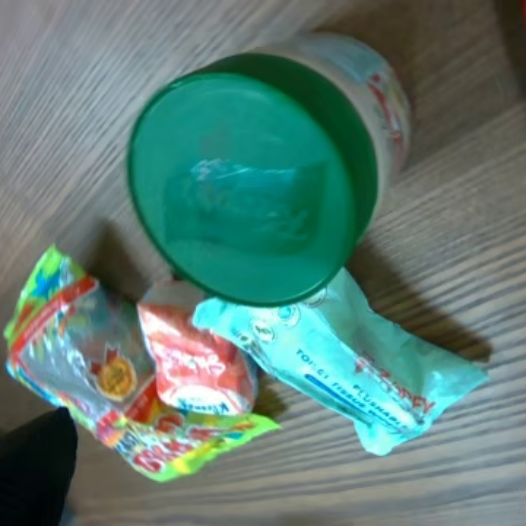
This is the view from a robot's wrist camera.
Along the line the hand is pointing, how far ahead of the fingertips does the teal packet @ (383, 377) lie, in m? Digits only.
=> 0.090
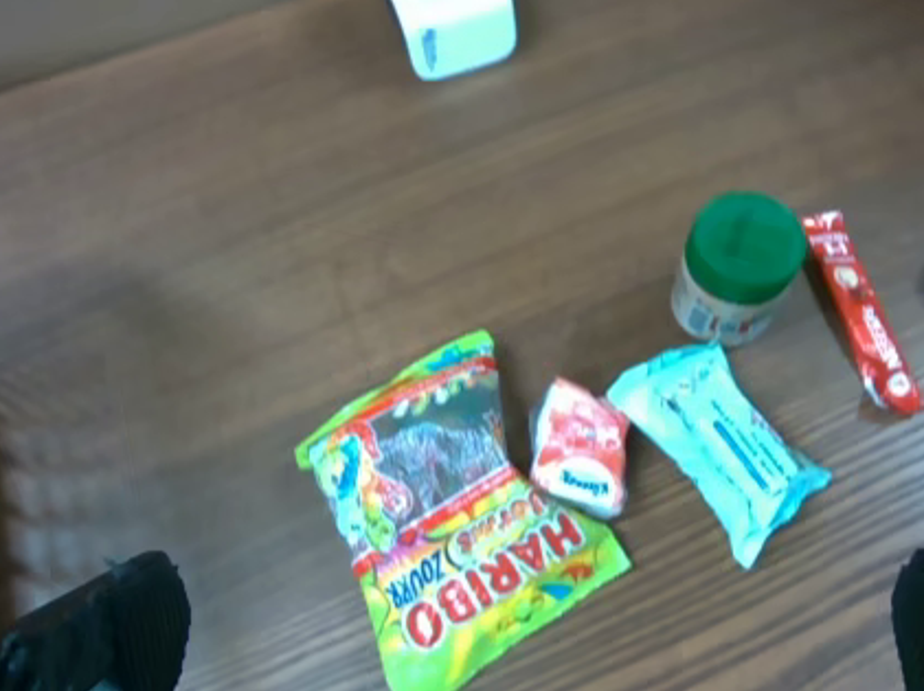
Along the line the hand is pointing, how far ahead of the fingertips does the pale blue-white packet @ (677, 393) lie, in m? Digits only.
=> 0.287
